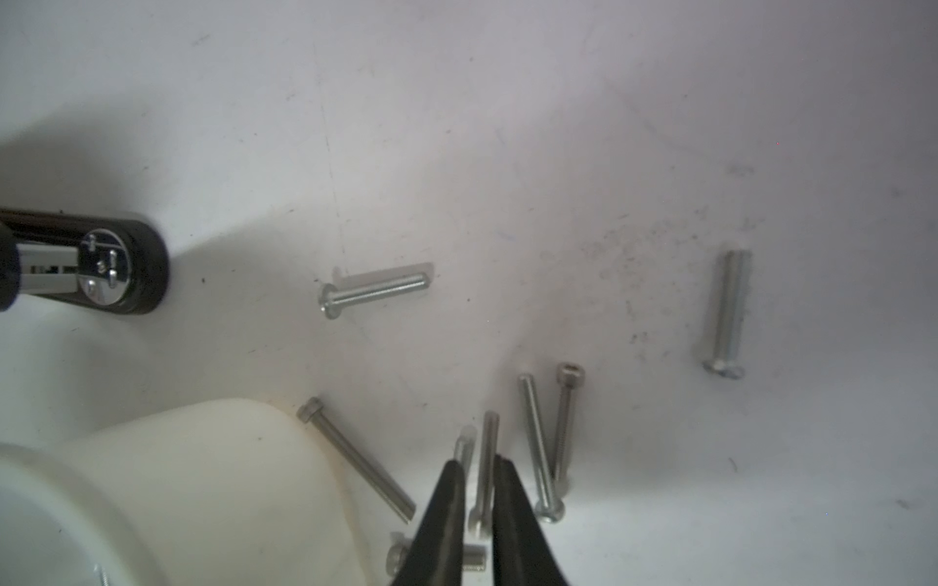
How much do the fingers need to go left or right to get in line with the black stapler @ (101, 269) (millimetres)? Left by 146 millimetres
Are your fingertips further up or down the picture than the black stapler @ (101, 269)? Down
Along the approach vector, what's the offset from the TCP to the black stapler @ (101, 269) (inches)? Approximately 2.2 inches
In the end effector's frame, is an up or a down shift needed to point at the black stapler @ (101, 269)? Up
